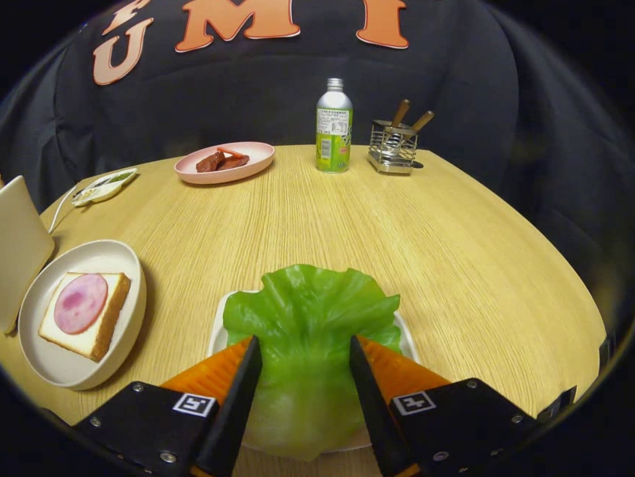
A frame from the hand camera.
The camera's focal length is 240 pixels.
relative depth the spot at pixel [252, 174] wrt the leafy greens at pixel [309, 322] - 25 cm
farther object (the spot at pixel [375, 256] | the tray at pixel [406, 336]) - the spot at pixel [375, 256]
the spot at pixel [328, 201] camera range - 34 cm
